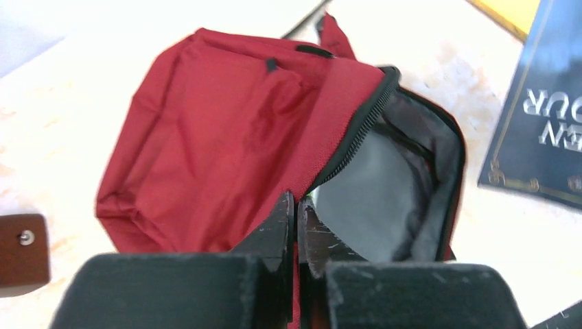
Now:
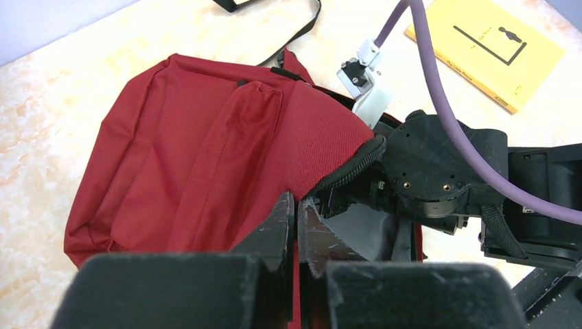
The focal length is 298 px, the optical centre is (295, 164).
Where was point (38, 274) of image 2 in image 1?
[81, 232]
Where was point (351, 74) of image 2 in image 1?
moved
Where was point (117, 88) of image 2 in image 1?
[152, 63]
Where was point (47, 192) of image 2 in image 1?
[89, 160]
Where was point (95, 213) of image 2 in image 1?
[123, 183]
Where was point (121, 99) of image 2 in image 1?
[150, 74]
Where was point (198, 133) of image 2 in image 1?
[219, 111]
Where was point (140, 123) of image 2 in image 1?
[167, 99]
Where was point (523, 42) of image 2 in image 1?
out of view
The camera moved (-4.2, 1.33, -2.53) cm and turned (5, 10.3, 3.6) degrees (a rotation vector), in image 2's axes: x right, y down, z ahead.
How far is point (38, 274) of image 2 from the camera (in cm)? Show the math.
Same point in image 1: (81, 232)
Lens distortion: small
Corrected for the turn = (81, 232) rotated by (-5, -10.3, -3.6) degrees = (-15, 292)
Disparity in x = -15 − 38 = -53 px
Pixels from centre = -15 − 295 = -310 px
Depth = (focal length × move right − pixels from centre × move ahead) / disparity = (298 × (-4.2) − (-310) × (-2.53)) / (-53) = (-1251.6 − 784.3) / (-53) = -2035.9 / (-53) = 38.4 cm
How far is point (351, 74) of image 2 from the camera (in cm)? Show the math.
Same point in image 1: it moved, so can't triangulate
Estimated depth ≈ 27.6 cm
